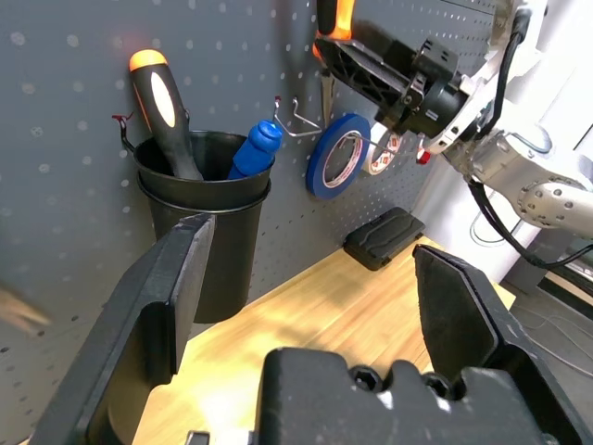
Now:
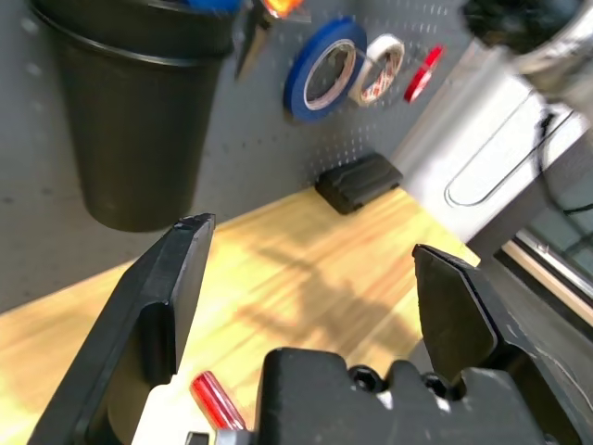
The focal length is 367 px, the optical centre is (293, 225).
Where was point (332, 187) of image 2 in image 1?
[359, 247]
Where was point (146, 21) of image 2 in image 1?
[216, 189]
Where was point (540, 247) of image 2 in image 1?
[587, 271]
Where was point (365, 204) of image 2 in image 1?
[393, 258]
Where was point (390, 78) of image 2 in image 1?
[396, 147]
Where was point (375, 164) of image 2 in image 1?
[397, 218]
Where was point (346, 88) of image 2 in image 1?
[358, 165]
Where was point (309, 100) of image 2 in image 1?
[327, 181]
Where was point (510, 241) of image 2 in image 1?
[550, 270]
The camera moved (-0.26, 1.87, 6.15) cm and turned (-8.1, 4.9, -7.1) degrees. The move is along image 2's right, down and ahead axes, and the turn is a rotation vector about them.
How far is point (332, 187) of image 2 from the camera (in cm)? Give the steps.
Match in image 1: (359, 247)
Lens distortion: small
Corrected for the turn = (359, 247) rotated by (8.1, -4.9, 7.1) degrees = (327, 201)
Parallax in y = 201 − 187 = 14 px
Pixels from centre = 201 − 225 = -24 px
Depth = (focal length × move down − pixels from centre × move ahead) ÷ parallax = (367 × 1.87 − (-24) × 6.15) ÷ 14 = (686.29 − (-147.6)) ÷ 14 = 833.89 ÷ 14 = 59.6 cm
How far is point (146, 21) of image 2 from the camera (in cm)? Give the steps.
Match in image 1: (216, 189)
Lens distortion: small
Corrected for the turn = (216, 189) rotated by (8.1, -4.9, 7.1) degrees = (189, 122)
Parallax in y = 122 − 21 = 101 px
Pixels from centre = 122 − 225 = -103 px
Depth = (focal length × move down − pixels from centre × move ahead) ÷ parallax = (367 × 1.87 − (-103) × 6.15) ÷ 101 = (686.29 − (-633.45)) ÷ 101 = 1319.74 ÷ 101 = 13.1 cm
